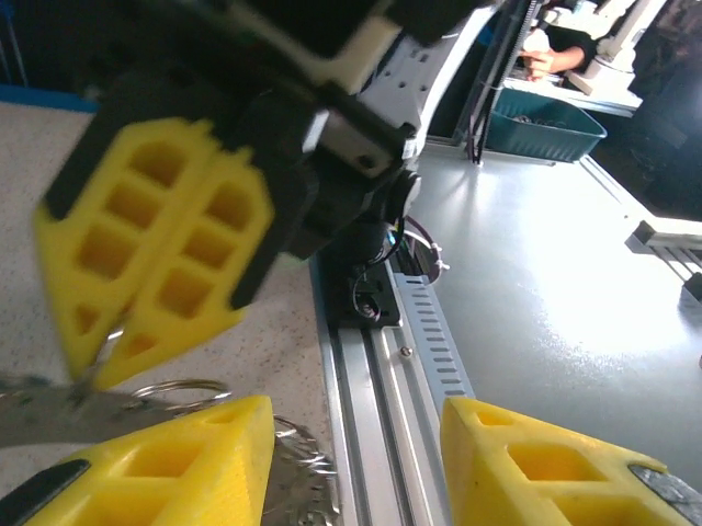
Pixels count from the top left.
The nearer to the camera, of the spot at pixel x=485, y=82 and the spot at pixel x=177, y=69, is the spot at pixel x=177, y=69.
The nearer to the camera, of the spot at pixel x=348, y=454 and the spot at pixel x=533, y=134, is the spot at pixel x=348, y=454.
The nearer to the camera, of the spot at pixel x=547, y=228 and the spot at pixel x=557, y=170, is the spot at pixel x=547, y=228.
